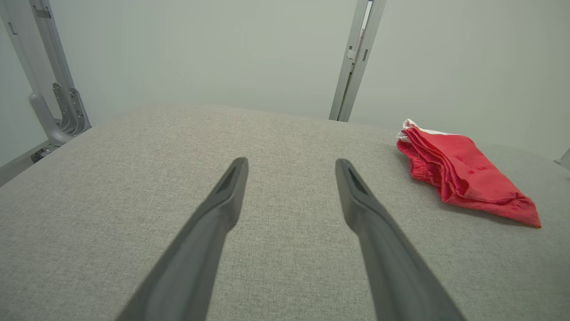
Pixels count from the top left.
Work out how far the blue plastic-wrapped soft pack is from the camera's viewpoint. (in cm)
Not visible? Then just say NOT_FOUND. NOT_FOUND
